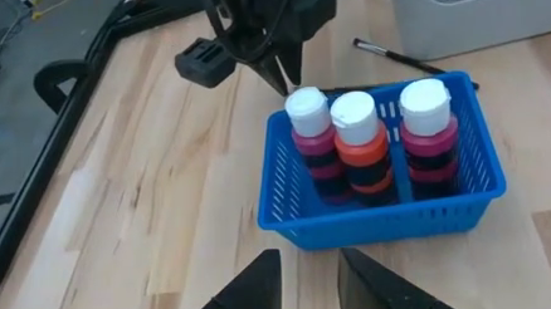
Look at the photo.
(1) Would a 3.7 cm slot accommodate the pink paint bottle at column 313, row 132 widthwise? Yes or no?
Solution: Yes
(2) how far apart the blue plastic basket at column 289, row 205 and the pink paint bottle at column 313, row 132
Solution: 7.1 cm
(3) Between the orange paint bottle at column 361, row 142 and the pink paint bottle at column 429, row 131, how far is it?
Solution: 4.0 cm
